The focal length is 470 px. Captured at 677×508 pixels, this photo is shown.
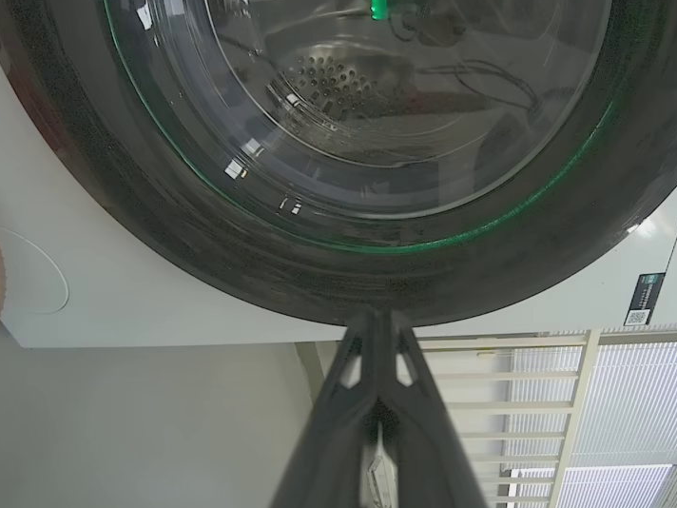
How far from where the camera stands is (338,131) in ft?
1.312

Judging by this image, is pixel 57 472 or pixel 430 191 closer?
pixel 430 191

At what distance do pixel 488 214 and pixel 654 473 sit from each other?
226.8 centimetres

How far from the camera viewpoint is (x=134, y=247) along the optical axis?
1.454 ft

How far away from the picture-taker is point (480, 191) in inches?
14.82

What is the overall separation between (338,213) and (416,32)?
0.158 m

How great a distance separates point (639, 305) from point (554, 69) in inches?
8.81

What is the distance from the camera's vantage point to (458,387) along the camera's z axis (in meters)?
1.875

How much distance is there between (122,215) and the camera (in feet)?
1.258

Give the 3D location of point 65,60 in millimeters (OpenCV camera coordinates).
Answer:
(-184, -131, 335)

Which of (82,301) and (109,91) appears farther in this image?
(82,301)

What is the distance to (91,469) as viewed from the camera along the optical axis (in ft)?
2.460

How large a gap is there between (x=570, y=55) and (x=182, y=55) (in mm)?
287

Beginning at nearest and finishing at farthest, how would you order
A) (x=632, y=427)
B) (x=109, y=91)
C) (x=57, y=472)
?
(x=109, y=91)
(x=57, y=472)
(x=632, y=427)

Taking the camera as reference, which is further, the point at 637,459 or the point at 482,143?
the point at 637,459

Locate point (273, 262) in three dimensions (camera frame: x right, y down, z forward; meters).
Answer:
(-0.055, 0.008, 0.413)

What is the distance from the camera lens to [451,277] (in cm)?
39.2

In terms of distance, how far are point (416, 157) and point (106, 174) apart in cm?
24.3

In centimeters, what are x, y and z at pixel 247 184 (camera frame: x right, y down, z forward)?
(-7.6, -6.0, 41.1)

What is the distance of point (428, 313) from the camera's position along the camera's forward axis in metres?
0.397

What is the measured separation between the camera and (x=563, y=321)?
0.404 m

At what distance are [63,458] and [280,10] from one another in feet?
2.227

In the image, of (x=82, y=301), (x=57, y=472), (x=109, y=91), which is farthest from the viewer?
(x=57, y=472)
